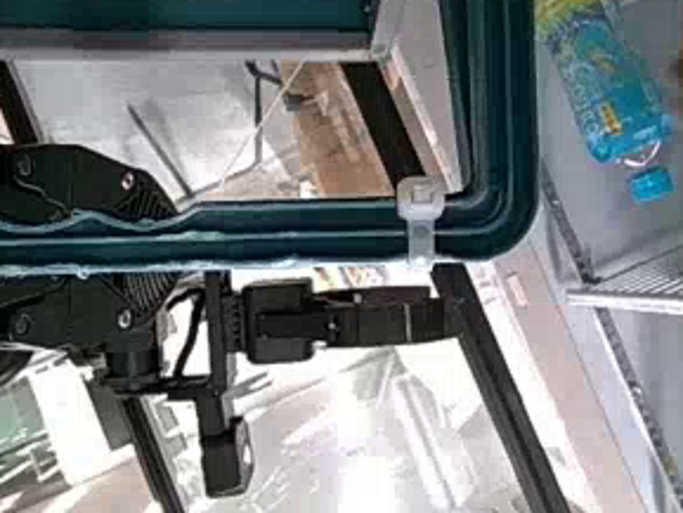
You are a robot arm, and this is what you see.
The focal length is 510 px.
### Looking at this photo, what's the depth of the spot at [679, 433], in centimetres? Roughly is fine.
56 centimetres

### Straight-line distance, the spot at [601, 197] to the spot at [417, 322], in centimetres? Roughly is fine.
37 centimetres

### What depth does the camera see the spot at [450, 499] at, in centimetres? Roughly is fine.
64 centimetres

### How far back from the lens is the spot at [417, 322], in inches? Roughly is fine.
12 inches

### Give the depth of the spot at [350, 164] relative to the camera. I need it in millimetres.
623 millimetres

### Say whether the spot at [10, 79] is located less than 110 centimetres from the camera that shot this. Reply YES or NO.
YES

